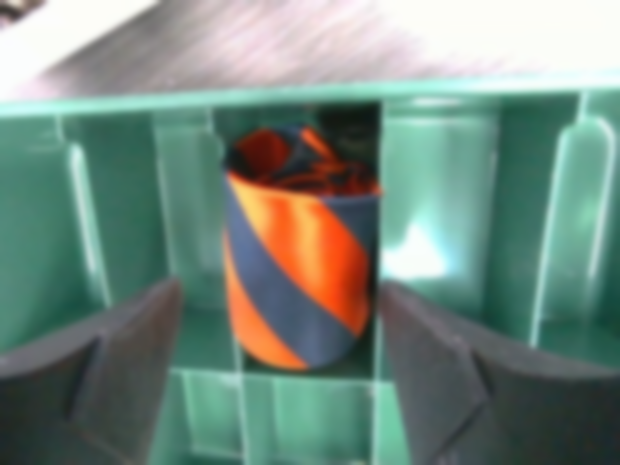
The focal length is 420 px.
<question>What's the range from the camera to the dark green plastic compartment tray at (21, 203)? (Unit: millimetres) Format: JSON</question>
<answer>{"result_mm": 203}</answer>
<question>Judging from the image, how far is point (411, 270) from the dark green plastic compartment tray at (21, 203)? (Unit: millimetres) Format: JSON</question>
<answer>{"result_mm": 206}</answer>
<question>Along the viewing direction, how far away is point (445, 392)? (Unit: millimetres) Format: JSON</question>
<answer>{"result_mm": 91}</answer>
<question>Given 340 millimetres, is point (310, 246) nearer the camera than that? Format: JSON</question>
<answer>{"result": true}</answer>
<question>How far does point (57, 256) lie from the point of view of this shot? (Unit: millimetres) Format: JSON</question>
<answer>{"result_mm": 225}</answer>
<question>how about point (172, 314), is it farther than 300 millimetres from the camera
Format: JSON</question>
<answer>{"result": false}</answer>
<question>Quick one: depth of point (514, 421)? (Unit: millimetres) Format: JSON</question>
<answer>{"result_mm": 65}</answer>
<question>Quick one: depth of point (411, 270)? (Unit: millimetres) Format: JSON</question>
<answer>{"result_mm": 231}</answer>
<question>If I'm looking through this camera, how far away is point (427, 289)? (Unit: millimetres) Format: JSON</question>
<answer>{"result_mm": 232}</answer>
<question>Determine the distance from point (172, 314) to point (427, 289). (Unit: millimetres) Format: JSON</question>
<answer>{"result_mm": 145}</answer>
